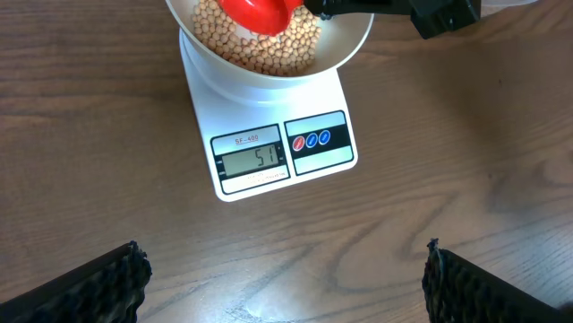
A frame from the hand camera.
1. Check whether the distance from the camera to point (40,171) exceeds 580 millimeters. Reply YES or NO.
NO
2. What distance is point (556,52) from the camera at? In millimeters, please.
438 millimeters, roughly.
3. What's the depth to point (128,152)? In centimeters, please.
Point (128,152) sits about 26.6 centimeters away.
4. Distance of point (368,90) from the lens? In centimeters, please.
Close to 34.3 centimeters.
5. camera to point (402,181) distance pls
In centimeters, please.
Roughly 33.8 centimeters from the viewpoint.
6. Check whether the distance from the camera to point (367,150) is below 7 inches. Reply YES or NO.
NO
